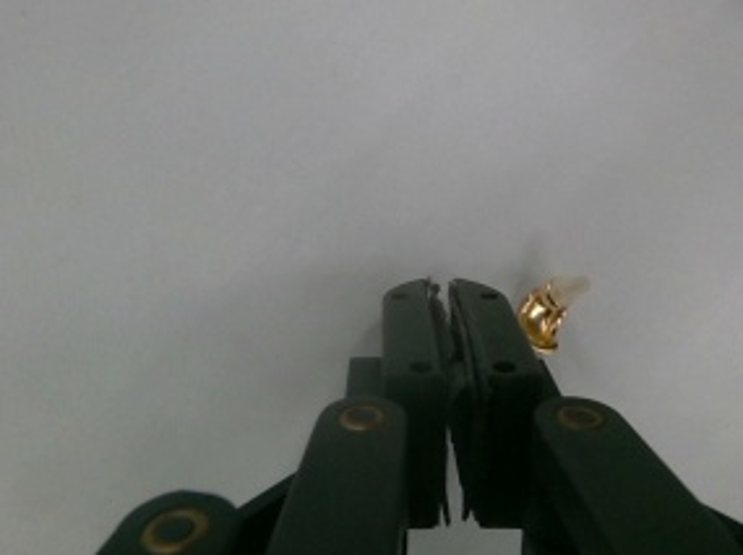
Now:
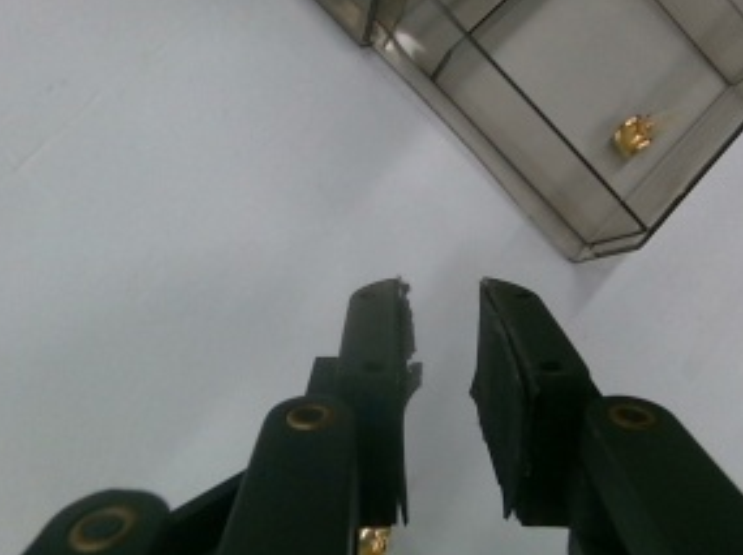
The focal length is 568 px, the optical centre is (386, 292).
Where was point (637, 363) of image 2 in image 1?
out of view
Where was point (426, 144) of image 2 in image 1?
out of view
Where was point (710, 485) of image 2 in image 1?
on the gripper
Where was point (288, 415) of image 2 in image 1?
on the gripper
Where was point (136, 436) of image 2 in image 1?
[272, 159]
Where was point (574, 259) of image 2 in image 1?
out of view
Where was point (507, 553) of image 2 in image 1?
[678, 367]
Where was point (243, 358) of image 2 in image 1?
[407, 86]
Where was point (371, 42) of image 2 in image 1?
out of view
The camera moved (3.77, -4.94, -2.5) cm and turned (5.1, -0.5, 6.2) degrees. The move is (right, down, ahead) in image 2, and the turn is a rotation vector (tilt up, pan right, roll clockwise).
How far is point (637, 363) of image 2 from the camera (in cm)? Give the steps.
In image 1: out of view, so can't triangulate
Depth by eye ≈ 16.3 cm
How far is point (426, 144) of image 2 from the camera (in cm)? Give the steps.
In image 1: out of view, so can't triangulate
Depth by eye ≈ 15.8 cm
